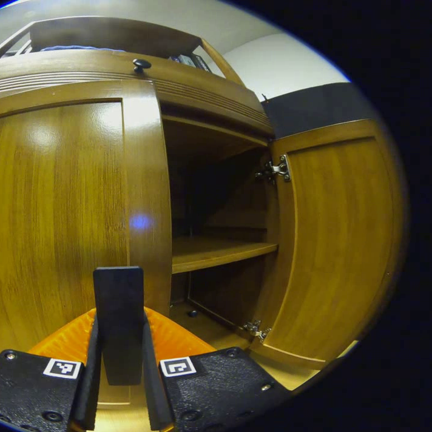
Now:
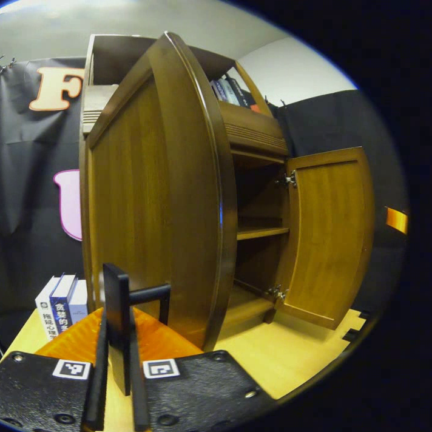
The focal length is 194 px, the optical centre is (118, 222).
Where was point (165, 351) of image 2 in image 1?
on the gripper
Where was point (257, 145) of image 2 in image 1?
[222, 111]
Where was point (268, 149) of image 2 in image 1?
[242, 119]
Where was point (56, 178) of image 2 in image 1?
out of view
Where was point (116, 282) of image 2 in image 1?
on the gripper
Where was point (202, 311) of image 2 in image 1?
on the gripper
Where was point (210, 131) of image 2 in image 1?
moved
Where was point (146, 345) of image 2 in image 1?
on the gripper
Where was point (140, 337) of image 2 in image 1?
on the gripper
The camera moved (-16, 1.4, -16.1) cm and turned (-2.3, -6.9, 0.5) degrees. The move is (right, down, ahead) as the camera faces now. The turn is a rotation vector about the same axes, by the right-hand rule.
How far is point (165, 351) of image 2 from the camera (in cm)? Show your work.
Match in image 1: it moves with the camera, so can't triangulate
Depth: about 7.3 cm
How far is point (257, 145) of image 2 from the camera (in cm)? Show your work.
Match in image 1: (222, 111)
Lens distortion: too large to triangulate
Depth: about 34.4 cm
